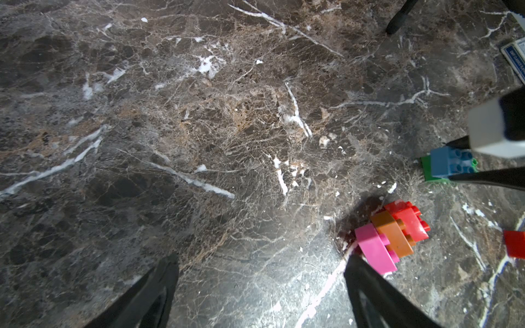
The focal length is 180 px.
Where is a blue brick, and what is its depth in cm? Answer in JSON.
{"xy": [451, 161], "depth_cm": 20.8}
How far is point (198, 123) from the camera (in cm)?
19.4
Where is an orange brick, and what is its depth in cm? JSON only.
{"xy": [385, 223], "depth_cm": 18.1}
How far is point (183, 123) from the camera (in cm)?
19.0
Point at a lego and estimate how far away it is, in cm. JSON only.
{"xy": [372, 242], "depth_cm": 17.4}
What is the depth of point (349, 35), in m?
0.280
